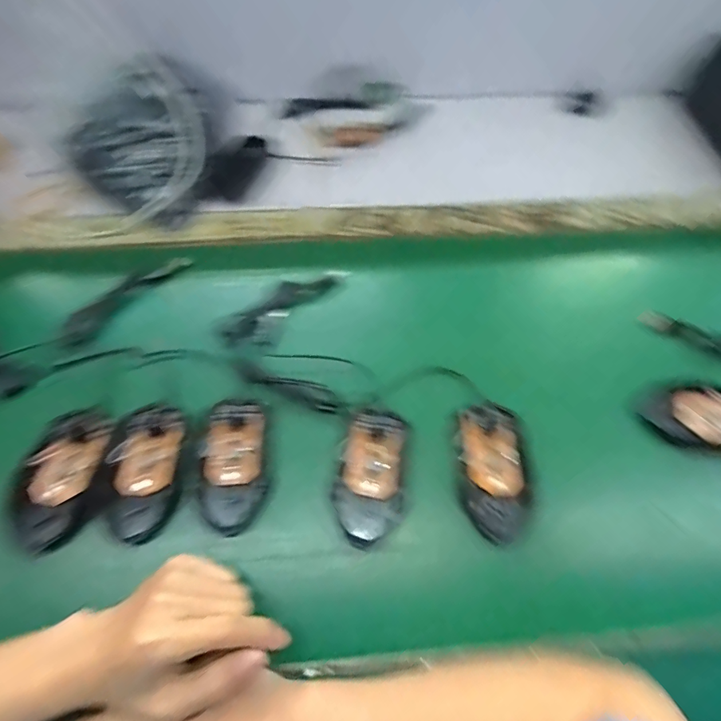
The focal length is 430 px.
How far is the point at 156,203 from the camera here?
1.599 feet

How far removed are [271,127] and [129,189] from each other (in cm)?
24.3

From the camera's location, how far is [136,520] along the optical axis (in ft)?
1.160

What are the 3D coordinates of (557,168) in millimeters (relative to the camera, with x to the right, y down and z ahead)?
(304, -296, 646)

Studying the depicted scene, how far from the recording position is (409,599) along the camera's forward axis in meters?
0.529

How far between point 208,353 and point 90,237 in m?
0.223

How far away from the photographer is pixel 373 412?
385 millimetres

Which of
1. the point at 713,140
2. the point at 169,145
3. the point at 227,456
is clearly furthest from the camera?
the point at 713,140

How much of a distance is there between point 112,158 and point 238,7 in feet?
1.391

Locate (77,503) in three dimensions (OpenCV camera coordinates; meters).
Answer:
(-0.233, 0.118, 0.359)

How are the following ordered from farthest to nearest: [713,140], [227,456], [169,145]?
[713,140] > [169,145] > [227,456]

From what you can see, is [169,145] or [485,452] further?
[169,145]

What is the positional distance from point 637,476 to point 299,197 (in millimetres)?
559

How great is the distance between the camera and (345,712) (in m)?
0.269

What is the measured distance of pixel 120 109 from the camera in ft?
1.588

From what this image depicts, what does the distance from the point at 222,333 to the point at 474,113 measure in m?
0.484

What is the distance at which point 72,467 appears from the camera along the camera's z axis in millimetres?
367

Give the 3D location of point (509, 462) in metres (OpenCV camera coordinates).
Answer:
(0.129, 0.088, 0.367)

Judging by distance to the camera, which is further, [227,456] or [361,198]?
[361,198]

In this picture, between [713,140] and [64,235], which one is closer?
[64,235]

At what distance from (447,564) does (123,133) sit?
63.7cm

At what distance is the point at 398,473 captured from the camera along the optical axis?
36.3 cm

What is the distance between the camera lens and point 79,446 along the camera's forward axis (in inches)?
14.75
